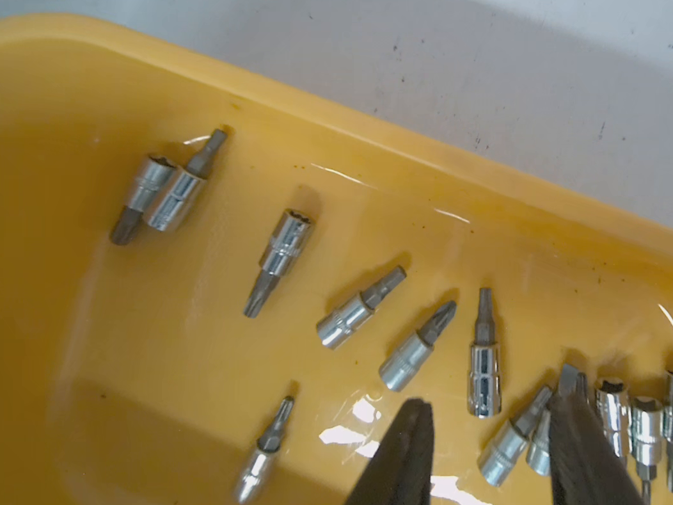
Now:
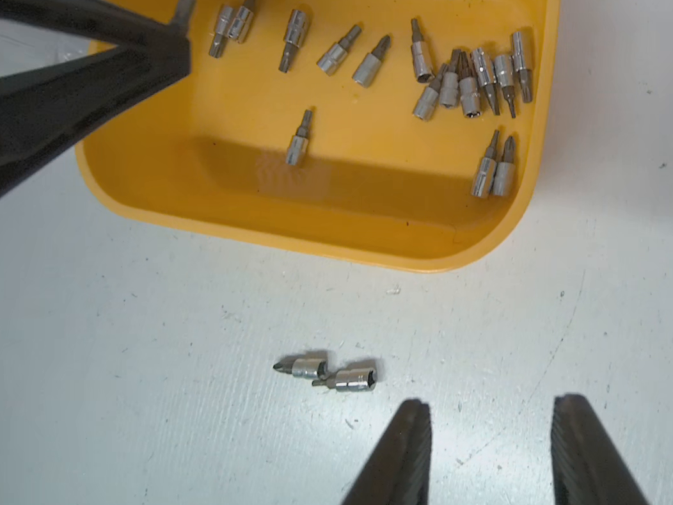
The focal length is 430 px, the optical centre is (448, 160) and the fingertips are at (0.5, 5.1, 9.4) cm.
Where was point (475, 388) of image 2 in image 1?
out of view
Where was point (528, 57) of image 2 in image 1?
out of view
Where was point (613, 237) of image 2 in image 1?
out of view
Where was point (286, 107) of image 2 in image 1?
[245, 371]
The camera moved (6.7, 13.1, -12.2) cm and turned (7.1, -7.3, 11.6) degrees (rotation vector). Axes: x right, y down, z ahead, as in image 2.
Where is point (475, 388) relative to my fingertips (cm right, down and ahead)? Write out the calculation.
In image 1: out of view, so can't triangulate
Depth ≈ 23.2 cm
Right of the camera ≈ 1.4 cm
Down from the camera ≈ 11.4 cm
From the fingertips = (right, down, depth) - fingertips = (1.4, 11.4, 23.2) - (0.5, 5.1, 9.4) = (0.9, 6.3, 13.8) cm
If I closed now, would that point be between the fingertips? no
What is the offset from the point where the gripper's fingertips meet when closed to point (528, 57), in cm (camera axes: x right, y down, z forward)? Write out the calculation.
In image 1: out of view, so can't triangulate
Depth ≈ 24.5 cm
Right of the camera ≈ 4.5 cm
Down from the camera ≈ -5.5 cm
From the fingertips = (right, down, depth) - fingertips = (4.5, -5.5, 24.5) - (0.5, 5.1, 9.4) = (4.0, -10.6, 15.1) cm
If I closed now, would that point be between the fingertips? no
